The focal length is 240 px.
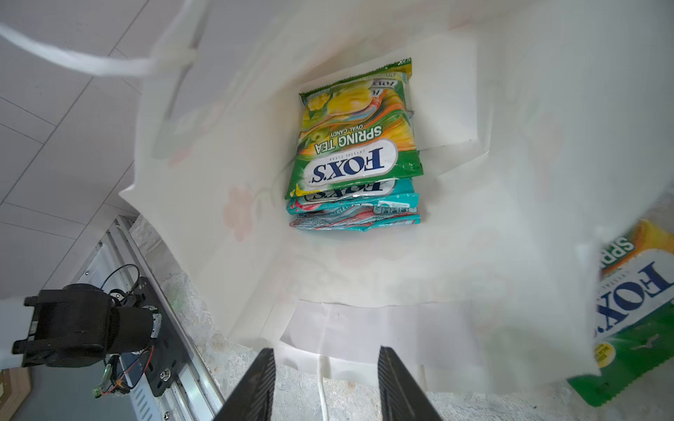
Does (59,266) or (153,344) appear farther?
(59,266)

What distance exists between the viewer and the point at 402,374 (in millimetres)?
75

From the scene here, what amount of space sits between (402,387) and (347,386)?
0.739 ft

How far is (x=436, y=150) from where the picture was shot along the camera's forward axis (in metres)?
0.291

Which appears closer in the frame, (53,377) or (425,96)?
(425,96)

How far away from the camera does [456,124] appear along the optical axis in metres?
0.277

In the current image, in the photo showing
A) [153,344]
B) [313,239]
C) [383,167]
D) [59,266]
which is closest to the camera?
[383,167]

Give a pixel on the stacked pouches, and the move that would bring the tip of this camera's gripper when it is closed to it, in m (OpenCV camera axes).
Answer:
(350, 146), offset (0.027, -0.129, 0.154)

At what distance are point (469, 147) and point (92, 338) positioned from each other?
507mm

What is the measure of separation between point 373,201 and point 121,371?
0.490 m

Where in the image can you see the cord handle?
(91, 65)

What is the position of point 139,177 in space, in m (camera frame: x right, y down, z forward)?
(-0.081, -0.020, 0.103)

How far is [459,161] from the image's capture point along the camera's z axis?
27.4 centimetres

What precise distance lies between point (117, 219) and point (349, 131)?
611mm

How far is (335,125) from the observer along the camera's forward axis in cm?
26.6

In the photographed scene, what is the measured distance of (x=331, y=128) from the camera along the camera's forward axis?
0.872 ft

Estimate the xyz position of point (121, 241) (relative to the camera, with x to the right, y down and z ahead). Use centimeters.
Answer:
(-45.4, 3.0, 52.9)

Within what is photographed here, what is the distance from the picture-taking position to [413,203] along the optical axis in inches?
8.66

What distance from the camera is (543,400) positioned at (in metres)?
0.197
